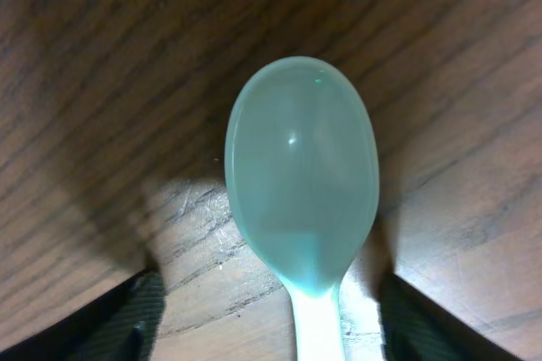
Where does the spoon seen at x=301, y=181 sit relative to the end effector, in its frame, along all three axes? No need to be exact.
right by 8mm, up by 40mm, back by 6mm

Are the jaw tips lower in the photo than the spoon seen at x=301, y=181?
yes

